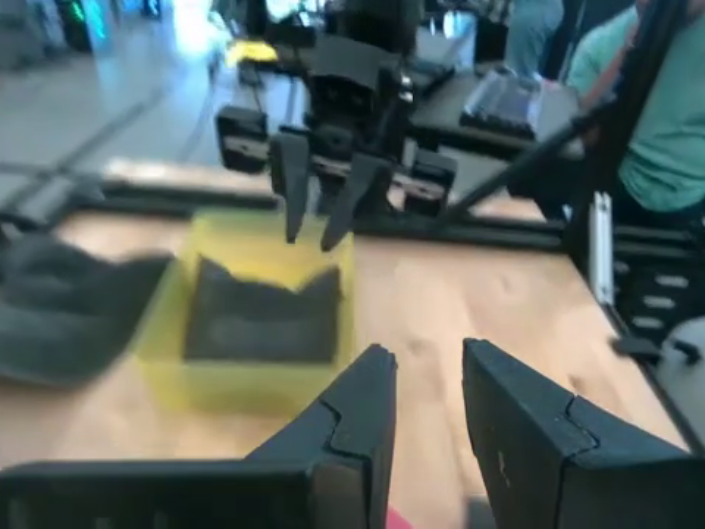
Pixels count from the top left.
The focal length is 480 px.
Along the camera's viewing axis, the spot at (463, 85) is 118.6 centimetres out.
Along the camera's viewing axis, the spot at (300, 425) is 6.6 centimetres out.
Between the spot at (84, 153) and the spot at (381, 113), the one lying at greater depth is the spot at (84, 153).
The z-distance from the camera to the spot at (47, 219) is 62.6 centimetres.
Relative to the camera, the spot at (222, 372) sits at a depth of 40.0 centimetres.
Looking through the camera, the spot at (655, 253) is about 69.7 centimetres away.
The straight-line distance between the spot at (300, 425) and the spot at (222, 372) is 35.5 centimetres.
